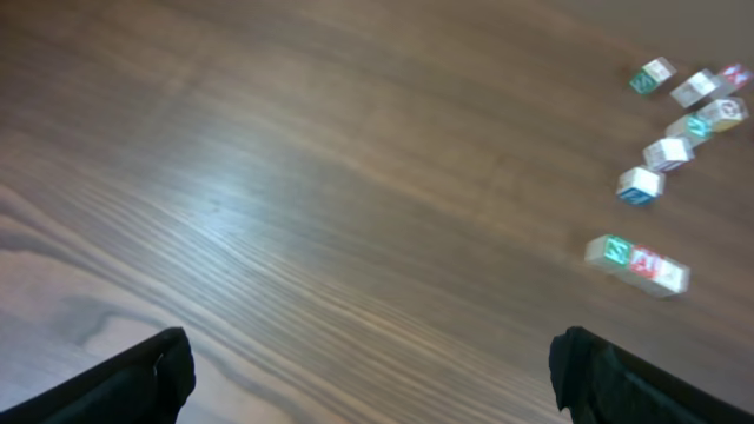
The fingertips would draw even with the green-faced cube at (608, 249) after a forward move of 27.7 cm.
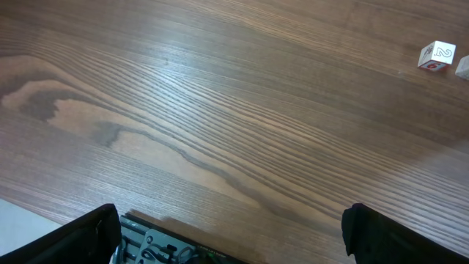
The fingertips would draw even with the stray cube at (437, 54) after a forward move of 29.0 cm.
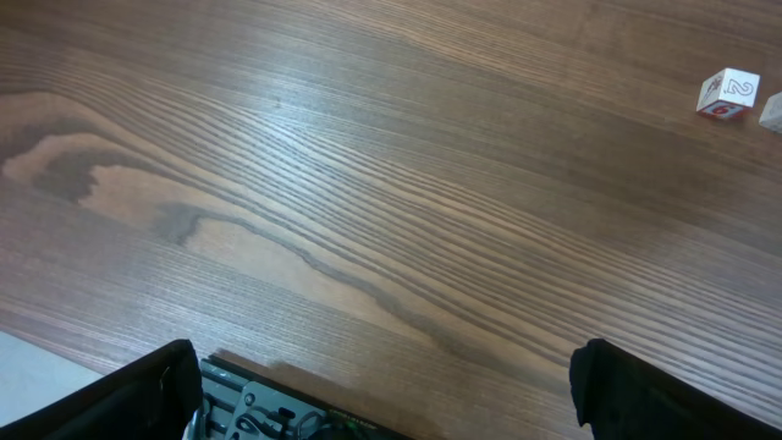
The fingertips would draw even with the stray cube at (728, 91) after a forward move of 29.0 cm.
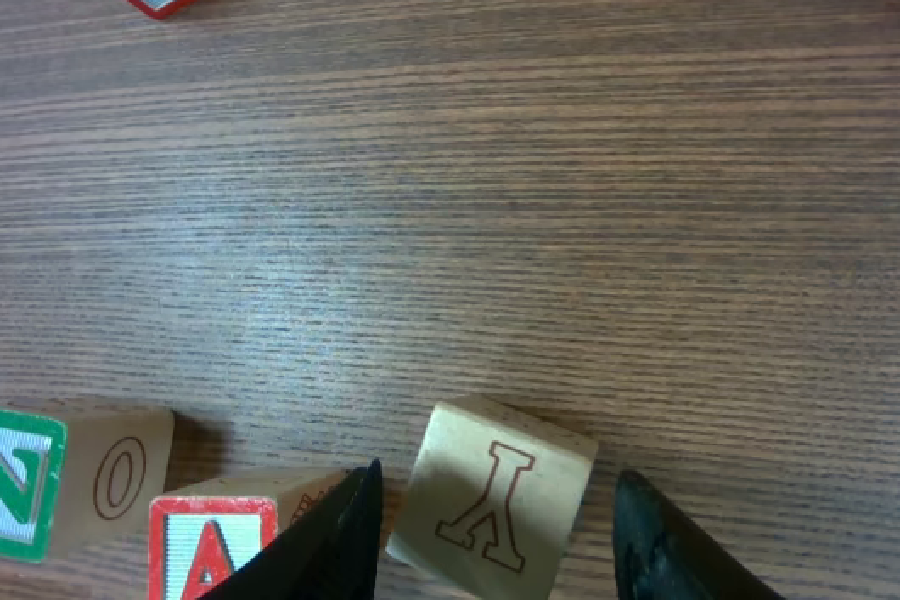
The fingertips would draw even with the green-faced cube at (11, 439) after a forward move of 2.3 cm.
